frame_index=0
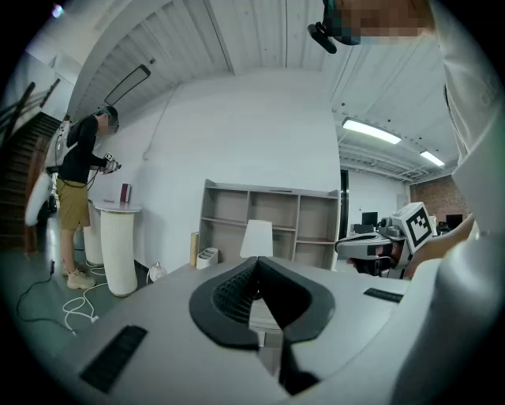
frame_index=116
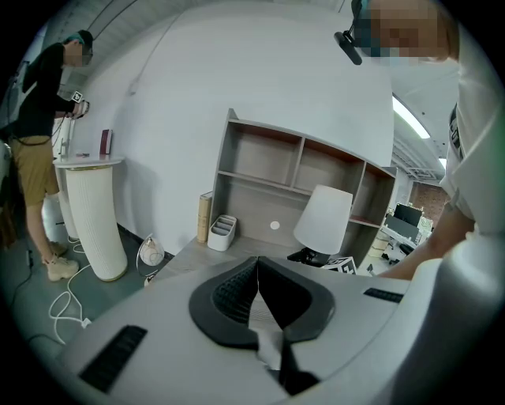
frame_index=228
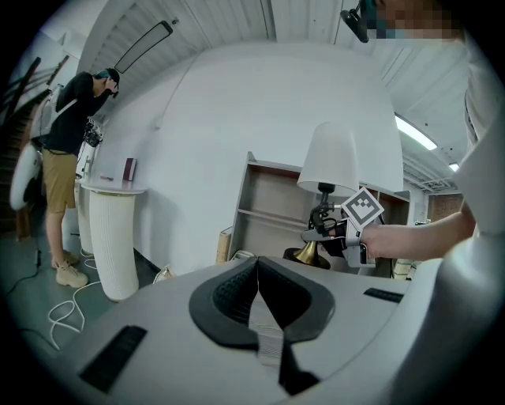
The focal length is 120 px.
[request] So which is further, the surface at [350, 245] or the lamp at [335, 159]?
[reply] lamp at [335, 159]
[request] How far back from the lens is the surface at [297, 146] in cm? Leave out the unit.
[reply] 61.2
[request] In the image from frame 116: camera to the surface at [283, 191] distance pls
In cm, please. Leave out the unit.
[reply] 60.2
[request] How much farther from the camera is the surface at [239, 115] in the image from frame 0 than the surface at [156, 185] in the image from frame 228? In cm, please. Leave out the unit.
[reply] 17.2
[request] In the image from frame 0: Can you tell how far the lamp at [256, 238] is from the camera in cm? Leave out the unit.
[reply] 53.0
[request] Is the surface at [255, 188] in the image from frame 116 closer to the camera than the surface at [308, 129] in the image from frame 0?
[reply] yep
